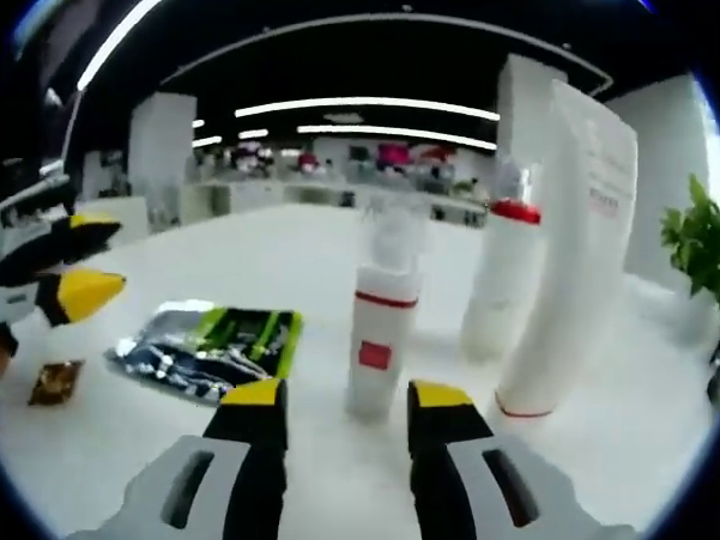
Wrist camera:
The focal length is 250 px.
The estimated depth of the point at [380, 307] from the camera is 10.9 cm.
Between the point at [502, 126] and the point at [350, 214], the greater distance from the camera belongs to the point at [502, 126].
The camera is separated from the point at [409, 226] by 9.9 cm.
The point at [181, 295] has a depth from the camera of 24.4 cm.
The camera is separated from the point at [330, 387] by 16.2 cm.
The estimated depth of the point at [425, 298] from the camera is 30.7 cm.
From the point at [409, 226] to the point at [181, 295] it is 27.3 cm.
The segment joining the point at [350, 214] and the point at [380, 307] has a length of 75.5 cm.
